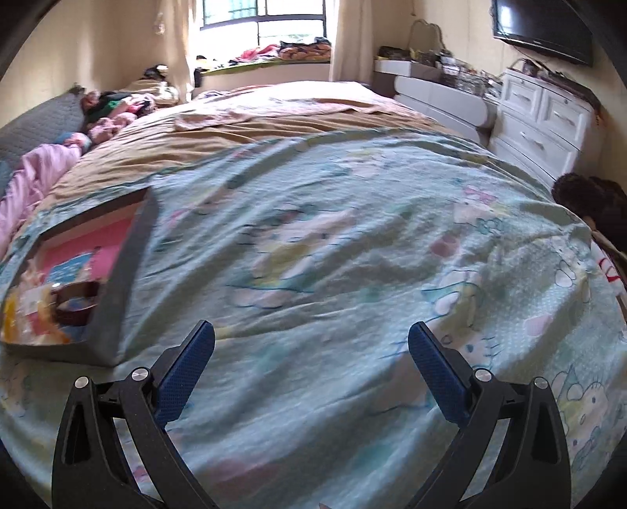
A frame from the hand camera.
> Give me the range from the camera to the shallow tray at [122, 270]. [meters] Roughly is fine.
0.17
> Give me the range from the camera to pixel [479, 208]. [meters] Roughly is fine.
0.23
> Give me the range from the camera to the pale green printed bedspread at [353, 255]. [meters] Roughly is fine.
0.19
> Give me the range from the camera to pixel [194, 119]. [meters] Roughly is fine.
0.61
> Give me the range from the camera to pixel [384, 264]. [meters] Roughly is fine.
0.19
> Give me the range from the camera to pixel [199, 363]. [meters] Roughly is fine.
0.09
